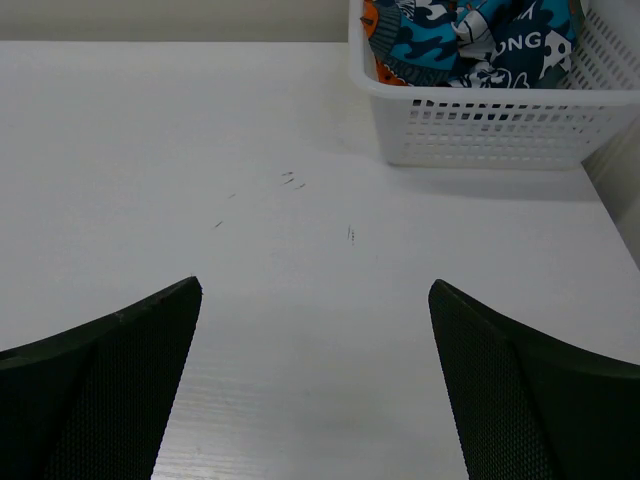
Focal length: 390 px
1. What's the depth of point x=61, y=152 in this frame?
around 16.4 inches
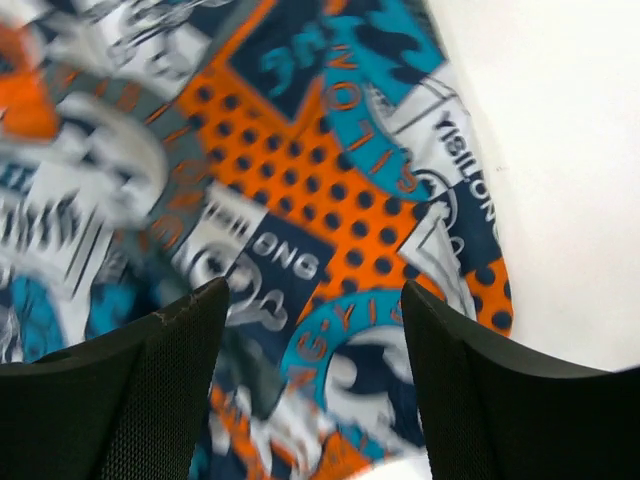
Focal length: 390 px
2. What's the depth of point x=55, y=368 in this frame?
around 2.6 inches
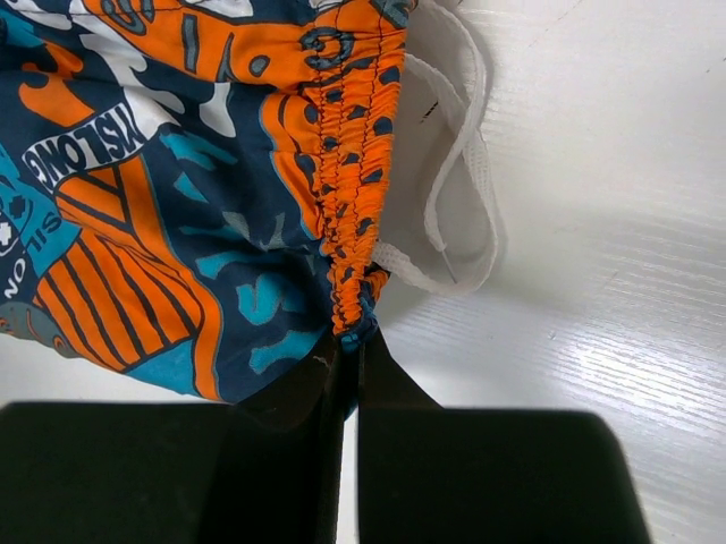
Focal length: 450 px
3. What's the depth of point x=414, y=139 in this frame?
around 6.5 inches
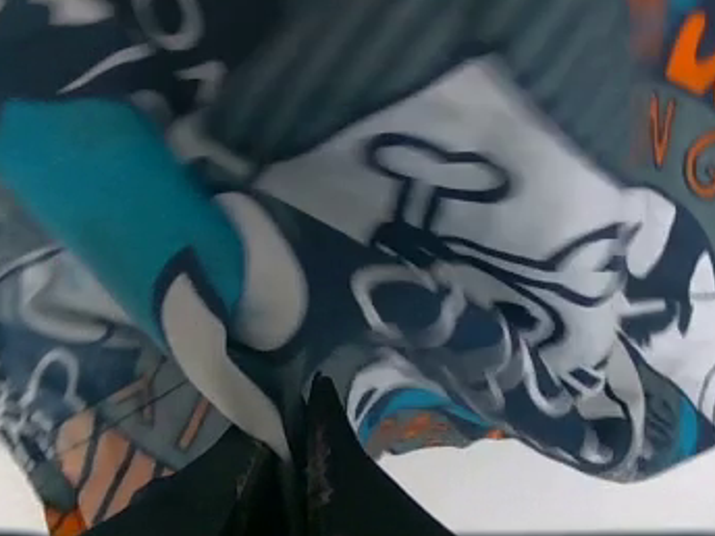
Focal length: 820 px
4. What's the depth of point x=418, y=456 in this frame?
around 12.4 inches
